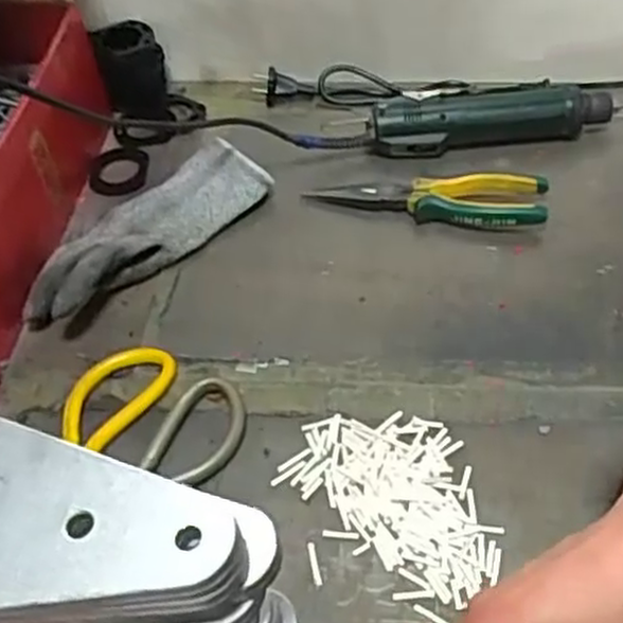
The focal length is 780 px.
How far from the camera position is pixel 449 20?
0.726 metres

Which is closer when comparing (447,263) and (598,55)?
(447,263)

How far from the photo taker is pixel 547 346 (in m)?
0.547

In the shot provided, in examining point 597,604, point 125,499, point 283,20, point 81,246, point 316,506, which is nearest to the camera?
point 125,499

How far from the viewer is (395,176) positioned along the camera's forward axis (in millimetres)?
650

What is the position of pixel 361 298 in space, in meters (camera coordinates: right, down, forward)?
(0.039, -0.010, 0.590)

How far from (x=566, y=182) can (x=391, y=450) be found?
0.304 m

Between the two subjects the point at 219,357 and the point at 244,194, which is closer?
the point at 219,357

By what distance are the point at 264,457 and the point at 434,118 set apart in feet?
1.107

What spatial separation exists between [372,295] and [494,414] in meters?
0.136

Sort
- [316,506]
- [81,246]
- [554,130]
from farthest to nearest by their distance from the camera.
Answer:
[554,130] → [81,246] → [316,506]

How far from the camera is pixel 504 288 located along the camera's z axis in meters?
0.586

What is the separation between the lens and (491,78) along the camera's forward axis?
2.433 ft

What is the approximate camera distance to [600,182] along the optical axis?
25.61 inches

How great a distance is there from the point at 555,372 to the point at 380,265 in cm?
16.2

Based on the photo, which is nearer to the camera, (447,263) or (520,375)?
(520,375)

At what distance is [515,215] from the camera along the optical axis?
607 mm

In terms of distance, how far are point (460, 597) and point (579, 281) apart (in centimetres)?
26.4

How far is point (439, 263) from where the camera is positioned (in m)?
0.608

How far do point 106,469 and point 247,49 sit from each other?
0.584 meters

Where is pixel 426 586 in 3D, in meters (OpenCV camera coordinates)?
(0.067, 0.160, 0.445)

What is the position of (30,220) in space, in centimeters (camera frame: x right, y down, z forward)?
(-21.2, -6.9, 61.1)

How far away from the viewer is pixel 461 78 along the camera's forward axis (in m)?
0.739
